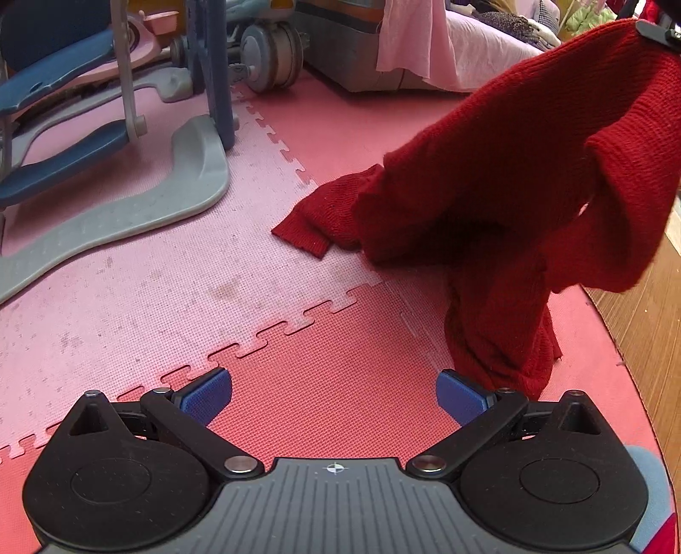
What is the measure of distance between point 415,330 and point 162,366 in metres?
0.382

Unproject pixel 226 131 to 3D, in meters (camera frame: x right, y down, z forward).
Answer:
(-0.237, -0.333, 0.569)

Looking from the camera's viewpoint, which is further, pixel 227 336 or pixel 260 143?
pixel 260 143

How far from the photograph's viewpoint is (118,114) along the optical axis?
0.647 meters

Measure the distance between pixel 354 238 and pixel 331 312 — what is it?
0.132 meters

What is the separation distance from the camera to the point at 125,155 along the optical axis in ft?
1.853

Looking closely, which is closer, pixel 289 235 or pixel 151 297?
pixel 151 297

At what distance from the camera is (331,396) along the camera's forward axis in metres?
0.413

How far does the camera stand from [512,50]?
81.1 cm

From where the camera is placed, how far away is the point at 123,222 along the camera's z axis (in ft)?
1.522

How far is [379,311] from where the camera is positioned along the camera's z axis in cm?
48.9

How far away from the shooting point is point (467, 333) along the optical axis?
1.419 ft

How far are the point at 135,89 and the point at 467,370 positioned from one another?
119.5 centimetres

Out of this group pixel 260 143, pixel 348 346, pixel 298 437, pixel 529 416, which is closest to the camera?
pixel 529 416

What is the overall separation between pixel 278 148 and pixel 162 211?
0.293 m

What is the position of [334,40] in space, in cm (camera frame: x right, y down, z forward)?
(-1.4, -69.9, 67.9)

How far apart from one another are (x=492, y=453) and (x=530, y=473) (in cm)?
1.2

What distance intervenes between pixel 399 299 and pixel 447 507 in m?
0.465

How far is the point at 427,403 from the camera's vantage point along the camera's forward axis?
0.429 metres

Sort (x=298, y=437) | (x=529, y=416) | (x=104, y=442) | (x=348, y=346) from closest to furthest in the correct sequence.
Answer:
(x=104, y=442), (x=529, y=416), (x=298, y=437), (x=348, y=346)

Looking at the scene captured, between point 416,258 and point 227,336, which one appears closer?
point 227,336

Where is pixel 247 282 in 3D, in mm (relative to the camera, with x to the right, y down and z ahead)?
(-142, -14, 474)

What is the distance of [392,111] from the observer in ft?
2.684
